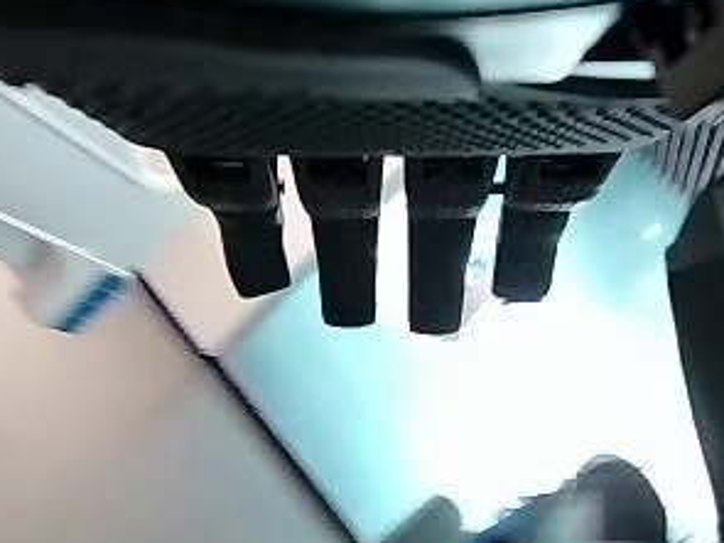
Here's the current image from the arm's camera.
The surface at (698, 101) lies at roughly 7.0 cm from the camera.
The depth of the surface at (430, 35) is 7.0 cm.
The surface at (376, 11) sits 6.7 cm from the camera.
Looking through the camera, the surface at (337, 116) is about 8.5 cm away.
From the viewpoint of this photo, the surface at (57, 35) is 7.0 cm away.
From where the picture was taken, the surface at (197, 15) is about 6.9 cm away.
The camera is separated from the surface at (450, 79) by 7.6 cm.
